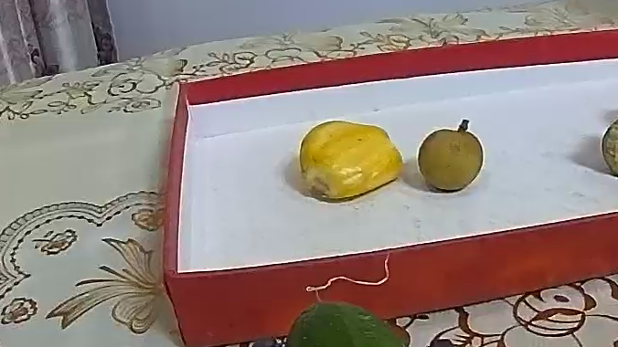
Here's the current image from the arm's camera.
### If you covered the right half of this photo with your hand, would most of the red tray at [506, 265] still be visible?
No

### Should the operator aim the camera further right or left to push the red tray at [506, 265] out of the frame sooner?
Left

